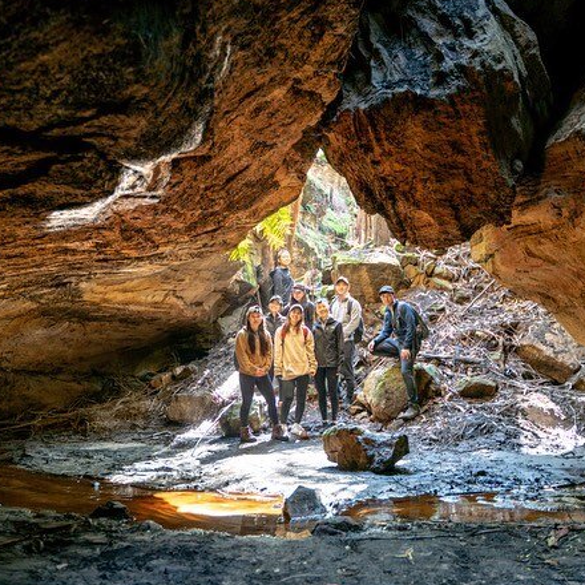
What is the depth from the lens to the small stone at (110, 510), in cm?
457.0
